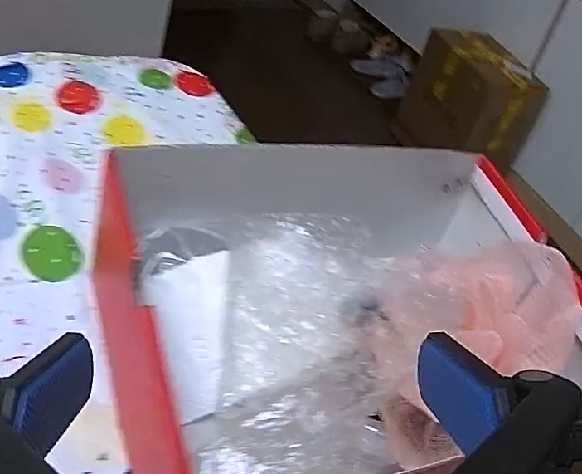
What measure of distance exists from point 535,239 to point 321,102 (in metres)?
1.791

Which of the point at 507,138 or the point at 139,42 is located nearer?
the point at 139,42

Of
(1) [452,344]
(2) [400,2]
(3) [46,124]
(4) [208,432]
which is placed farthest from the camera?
(2) [400,2]

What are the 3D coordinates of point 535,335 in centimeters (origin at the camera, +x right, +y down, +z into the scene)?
(11.9, 4.9, 28.4)

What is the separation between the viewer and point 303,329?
355mm

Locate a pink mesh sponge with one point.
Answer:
(495, 305)

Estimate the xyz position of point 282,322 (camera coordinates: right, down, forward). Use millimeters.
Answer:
(-5, 49, 352)

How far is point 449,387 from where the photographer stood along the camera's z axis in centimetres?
12.0

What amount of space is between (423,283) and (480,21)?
189.1 centimetres

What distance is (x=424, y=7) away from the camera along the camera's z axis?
215.4cm

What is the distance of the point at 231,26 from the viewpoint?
93.03 inches

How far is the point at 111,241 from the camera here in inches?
12.35

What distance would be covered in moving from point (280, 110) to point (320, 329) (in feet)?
5.625

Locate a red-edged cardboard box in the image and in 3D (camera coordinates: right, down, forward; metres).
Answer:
(130,305), at (-0.073, 0.032, 0.276)

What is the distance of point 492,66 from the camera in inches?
67.99

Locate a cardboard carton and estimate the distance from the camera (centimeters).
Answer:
[474,90], 170.5 centimeters

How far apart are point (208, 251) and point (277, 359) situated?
79 mm

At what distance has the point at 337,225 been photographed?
16.85 inches

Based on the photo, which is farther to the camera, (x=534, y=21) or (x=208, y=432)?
(x=534, y=21)

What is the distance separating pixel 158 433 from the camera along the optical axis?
0.238 metres
